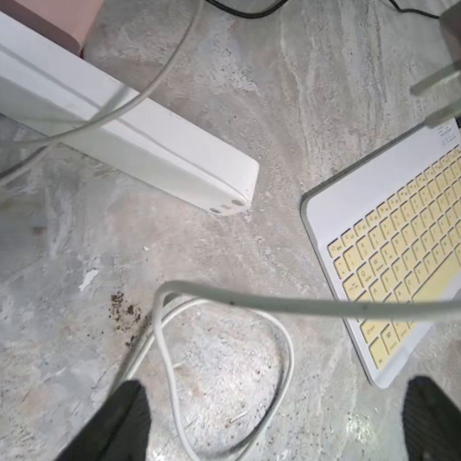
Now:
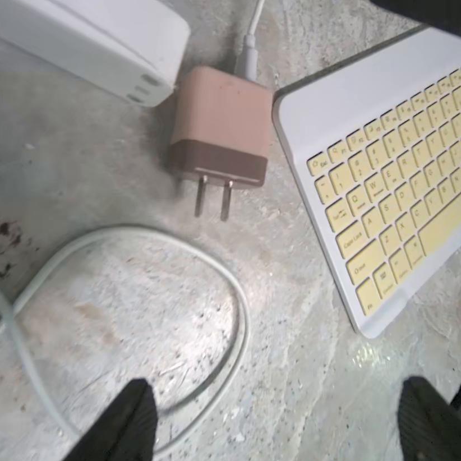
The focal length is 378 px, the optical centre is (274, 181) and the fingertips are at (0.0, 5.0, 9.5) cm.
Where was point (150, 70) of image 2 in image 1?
[239, 197]
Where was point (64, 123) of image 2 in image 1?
[167, 230]
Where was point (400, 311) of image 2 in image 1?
[403, 365]
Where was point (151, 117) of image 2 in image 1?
[222, 222]
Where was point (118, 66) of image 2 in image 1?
[215, 195]
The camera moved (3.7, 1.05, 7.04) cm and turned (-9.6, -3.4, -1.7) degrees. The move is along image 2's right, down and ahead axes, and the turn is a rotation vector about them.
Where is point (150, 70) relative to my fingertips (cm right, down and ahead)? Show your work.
Same point in image 1: (239, 197)
Lens distortion: small
Corrected for the turn = (239, 197) rotated by (9.6, 3.4, 1.7) degrees = (262, 133)
Parallax in x = 262 - 150 = 112 px
Pixels from centre = 262 - 274 = -12 px
Depth = (focal length · move right - pixels from centre · move ahead) / parallax = (378 · 3.7 - (-12) · 7.04) / 112 = (1398.6 - (-84.48)) / 112 = 1483.08 / 112 = 13.2 cm
Right of the camera ≈ -4.4 cm
Down from the camera ≈ -3.6 cm
Offset = (right, down, depth) - fingertips = (-4.4, -3.6, 13.2) - (0.0, 5.0, 9.5) = (-4.4, -8.6, 3.7) cm
If I closed now, would that point be between the fingertips? no
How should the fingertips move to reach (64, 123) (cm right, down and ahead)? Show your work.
Same point in image 1: (167, 230)
Lens distortion: small
Corrected for the turn = (167, 230) rotated by (9.6, 3.4, 1.7) degrees = (191, 163)
Parallax in x = 191 - 64 = 127 px
Pixels from centre = 191 - 274 = -83 px
Depth = (focal length · move right - pixels from centre · move ahead) / parallax = (378 · 3.7 - (-83) · 7.04) / 127 = (1398.6 - (-584.32)) / 127 = 1982.92 / 127 = 15.6 cm
Right of the camera ≈ -8.7 cm
Down from the camera ≈ -2.2 cm
Offset = (right, down, depth) - fingertips = (-8.7, -2.2, 15.6) - (0.0, 5.0, 9.5) = (-8.7, -7.2, 6.1) cm
If I closed now, would that point be between the fingertips? no
